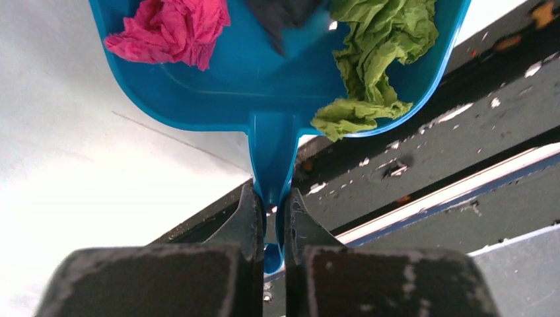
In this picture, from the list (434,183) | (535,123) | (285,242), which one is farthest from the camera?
(434,183)

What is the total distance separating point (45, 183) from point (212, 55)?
133mm

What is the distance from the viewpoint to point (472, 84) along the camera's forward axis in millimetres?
129

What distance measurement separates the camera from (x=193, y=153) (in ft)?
0.49

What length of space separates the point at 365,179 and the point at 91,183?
159mm

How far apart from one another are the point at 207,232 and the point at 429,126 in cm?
15.3

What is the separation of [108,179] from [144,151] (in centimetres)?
3.5

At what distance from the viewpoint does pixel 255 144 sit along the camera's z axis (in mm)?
118

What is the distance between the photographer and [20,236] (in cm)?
19.8

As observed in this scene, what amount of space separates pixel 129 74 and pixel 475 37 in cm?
14.2

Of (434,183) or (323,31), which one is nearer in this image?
(323,31)

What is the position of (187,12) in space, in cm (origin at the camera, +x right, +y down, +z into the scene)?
(-3.3, -5.2, 10.0)

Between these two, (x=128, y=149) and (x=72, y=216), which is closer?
(x=128, y=149)

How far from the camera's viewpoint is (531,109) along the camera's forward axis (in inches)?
5.16

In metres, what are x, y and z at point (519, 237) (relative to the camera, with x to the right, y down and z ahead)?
(0.159, 0.052, 0.188)

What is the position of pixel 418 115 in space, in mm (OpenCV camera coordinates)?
(67, -21, 139)

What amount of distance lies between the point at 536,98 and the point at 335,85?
3.64 inches

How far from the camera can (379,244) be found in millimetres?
192

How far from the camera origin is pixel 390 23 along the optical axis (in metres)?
0.10

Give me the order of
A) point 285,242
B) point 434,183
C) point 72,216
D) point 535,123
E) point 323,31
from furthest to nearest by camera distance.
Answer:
1. point 72,216
2. point 434,183
3. point 535,123
4. point 323,31
5. point 285,242

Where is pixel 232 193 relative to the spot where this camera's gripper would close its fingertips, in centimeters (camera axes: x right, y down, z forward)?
(-2.8, 0.3, 2.3)

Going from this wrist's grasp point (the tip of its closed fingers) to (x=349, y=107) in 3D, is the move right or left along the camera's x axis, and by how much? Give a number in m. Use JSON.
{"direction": "right", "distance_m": 0.025}

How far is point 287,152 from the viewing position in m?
0.12

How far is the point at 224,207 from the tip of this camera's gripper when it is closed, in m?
0.05

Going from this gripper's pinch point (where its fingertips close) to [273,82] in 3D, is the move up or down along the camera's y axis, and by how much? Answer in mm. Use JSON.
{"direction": "up", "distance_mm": 52}

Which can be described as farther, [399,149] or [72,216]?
[72,216]

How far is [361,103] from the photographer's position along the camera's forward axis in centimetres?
9.9
